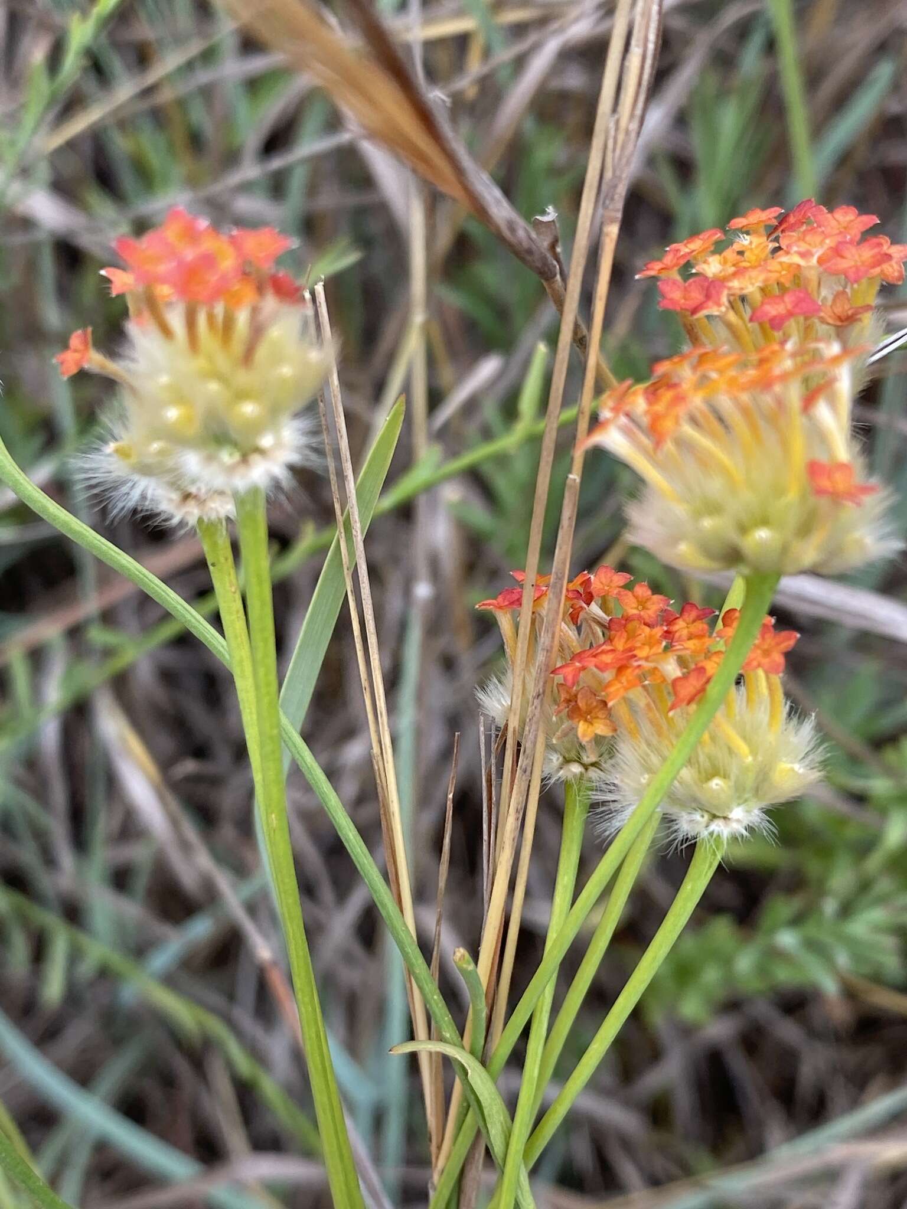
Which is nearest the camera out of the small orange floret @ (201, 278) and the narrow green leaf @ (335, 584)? the small orange floret
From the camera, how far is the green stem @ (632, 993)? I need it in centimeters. around 13.8cm
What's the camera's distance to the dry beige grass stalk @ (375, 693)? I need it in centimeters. around 17.0cm
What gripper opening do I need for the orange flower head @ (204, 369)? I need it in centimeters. around 2.2cm
